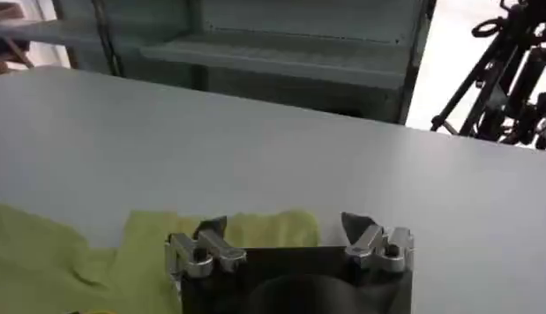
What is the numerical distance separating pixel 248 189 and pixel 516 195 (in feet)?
0.78

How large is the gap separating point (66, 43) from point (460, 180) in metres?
1.52

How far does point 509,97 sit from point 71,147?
0.89 meters

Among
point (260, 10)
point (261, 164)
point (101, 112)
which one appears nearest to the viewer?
point (261, 164)

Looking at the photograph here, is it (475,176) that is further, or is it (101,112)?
(101,112)

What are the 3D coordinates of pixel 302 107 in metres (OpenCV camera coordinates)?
(0.128, -0.210, 1.239)

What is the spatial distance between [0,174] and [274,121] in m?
0.29

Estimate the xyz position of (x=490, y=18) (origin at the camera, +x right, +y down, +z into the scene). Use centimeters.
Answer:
(69.7, -44.4, 91.6)

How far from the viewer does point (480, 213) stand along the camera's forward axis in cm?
23.3

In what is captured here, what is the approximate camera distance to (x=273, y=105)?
426 millimetres

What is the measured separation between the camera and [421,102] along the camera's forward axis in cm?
109.7

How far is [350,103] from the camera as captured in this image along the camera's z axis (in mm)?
1152

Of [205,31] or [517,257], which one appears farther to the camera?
[205,31]

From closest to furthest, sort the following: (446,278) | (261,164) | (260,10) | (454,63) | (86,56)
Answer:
(446,278) → (261,164) → (454,63) → (260,10) → (86,56)

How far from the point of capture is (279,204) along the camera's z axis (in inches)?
9.70

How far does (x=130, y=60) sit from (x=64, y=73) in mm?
520

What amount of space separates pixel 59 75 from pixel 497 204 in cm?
72.2

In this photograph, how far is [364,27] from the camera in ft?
3.41

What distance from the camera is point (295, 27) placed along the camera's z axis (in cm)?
114.7

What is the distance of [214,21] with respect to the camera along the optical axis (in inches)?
50.63

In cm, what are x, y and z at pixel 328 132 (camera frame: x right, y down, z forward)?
(6.7, -2.9, 35.3)

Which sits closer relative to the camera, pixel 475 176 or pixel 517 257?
pixel 517 257

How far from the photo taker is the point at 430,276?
18.4 centimetres
